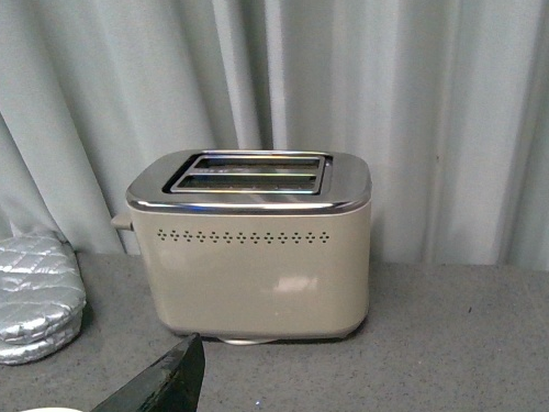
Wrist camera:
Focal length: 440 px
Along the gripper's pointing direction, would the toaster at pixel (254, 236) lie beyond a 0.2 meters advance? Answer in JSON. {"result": true}
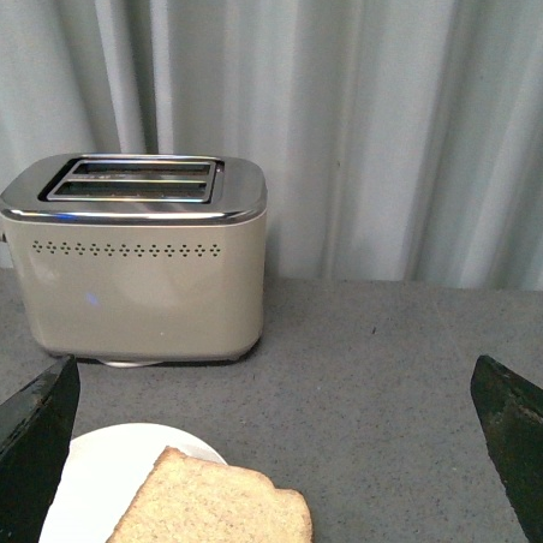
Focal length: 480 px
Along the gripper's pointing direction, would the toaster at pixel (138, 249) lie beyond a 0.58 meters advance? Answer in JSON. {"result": false}
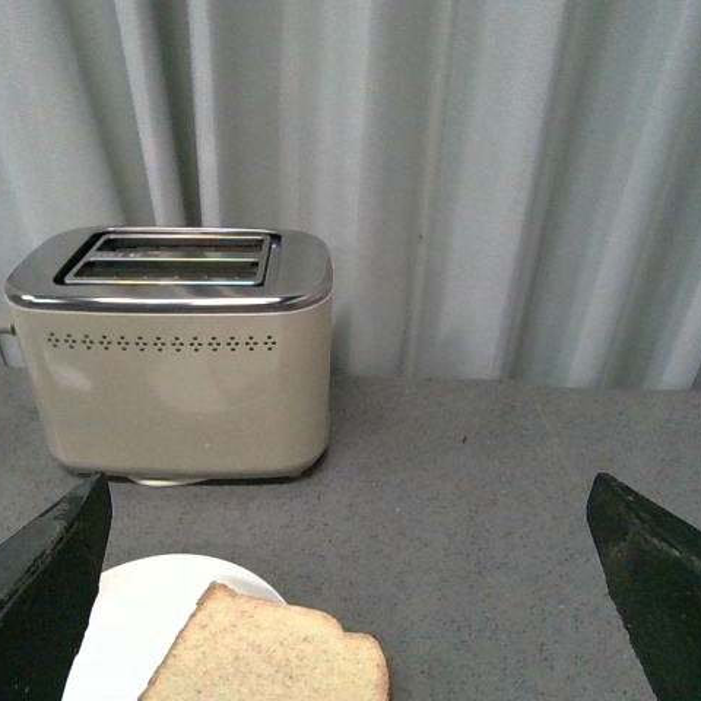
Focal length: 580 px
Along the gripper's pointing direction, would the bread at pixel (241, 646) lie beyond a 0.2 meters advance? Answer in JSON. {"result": false}
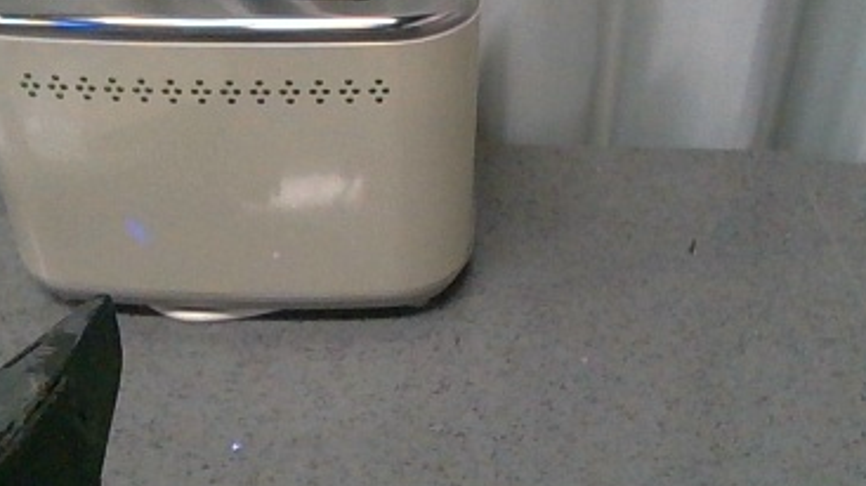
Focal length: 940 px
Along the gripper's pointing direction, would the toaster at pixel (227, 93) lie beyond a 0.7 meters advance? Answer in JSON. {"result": false}
